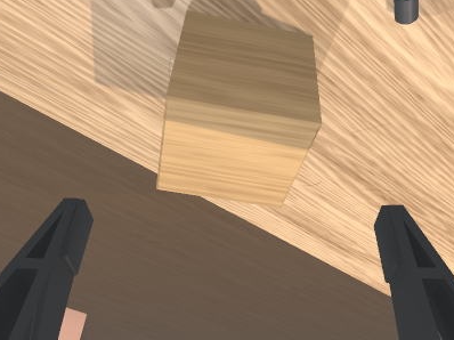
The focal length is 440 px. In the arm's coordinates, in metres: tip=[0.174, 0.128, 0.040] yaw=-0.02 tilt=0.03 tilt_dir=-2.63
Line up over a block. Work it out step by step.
Block: pixel (238, 111)
Where the gripper would land: (236, 151)
Offset right in the image ≈ 0.001 m
Offset up in the image ≈ 0.018 m
Image right, in the arm's axes = (cos(yaw), sin(yaw)) = (cos(-0.02), sin(-0.02)) = (1.000, -0.020)
Image up, in the arm's axes = (-sin(yaw), cos(yaw)) = (0.020, 1.000)
Move = offset right · image right + offset up · image up = 0.001 · (1.000, -0.020) + 0.018 · (0.020, 1.000) = (0.001, 0.018) m
Target = tip + move = (0.174, 0.128) + (0.001, 0.018) = (0.175, 0.146) m
Length of the move = √(0.001² + 0.018²) = 0.018 m
Lined up before the move (within 0.02 m)? 0.018 < 0.02, so yes
